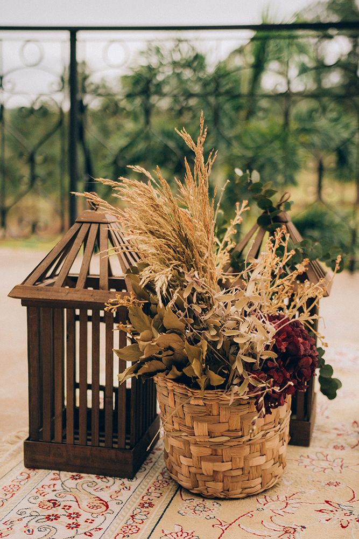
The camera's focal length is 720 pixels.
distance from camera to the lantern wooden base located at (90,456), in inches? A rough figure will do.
48
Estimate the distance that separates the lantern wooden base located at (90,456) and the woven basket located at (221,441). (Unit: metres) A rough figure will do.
0.25
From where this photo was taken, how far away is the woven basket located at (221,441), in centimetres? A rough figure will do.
113
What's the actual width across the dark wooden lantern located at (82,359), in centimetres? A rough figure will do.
21
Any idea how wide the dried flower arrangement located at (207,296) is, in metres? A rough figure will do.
0.44
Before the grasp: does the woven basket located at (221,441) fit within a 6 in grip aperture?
No
